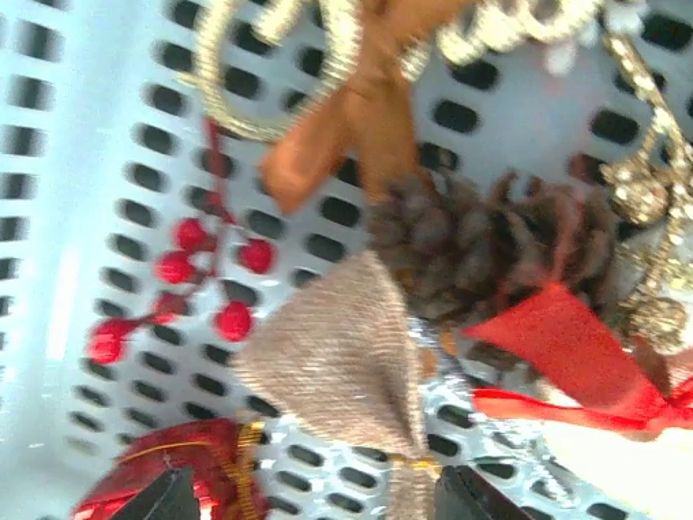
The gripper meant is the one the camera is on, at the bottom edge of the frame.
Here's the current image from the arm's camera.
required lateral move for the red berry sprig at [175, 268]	Left.
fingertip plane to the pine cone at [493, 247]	1.8 centimetres.
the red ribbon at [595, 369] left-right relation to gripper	Right.
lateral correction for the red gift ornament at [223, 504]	Left.
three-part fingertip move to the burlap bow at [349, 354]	Right by 0.7 centimetres, up by 1.0 centimetres and forward by 3.3 centimetres.
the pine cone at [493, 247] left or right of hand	Right.
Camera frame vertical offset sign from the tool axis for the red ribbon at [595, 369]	Up.
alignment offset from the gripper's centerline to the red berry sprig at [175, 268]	Left by 3.4 centimetres and up by 2.5 centimetres.
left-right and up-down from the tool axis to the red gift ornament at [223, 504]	Left by 2.4 centimetres and down by 3.3 centimetres.
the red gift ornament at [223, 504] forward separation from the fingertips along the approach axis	2.9 centimetres.
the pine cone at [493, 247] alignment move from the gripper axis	Right by 3.0 centimetres and up by 4.0 centimetres.
